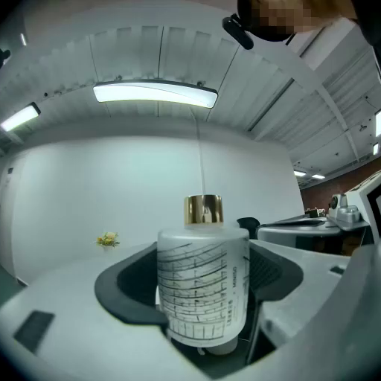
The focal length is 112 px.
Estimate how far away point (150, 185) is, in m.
1.064
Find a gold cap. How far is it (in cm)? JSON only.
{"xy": [204, 208], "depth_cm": 7.9}
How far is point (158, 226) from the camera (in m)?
0.971
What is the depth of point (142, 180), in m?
1.056
